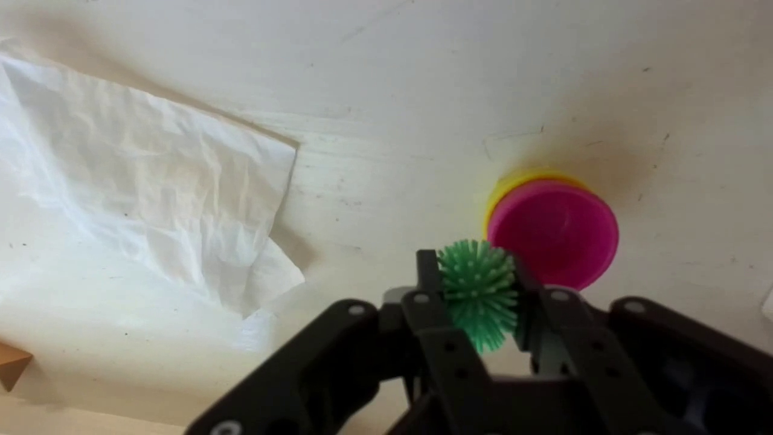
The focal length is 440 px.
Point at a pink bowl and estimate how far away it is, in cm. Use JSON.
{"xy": [554, 222], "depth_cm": 23.6}
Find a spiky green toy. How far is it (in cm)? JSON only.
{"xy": [476, 264], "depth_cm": 16.3}
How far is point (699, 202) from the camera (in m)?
0.25
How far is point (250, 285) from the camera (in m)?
0.29
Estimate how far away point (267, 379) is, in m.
0.09
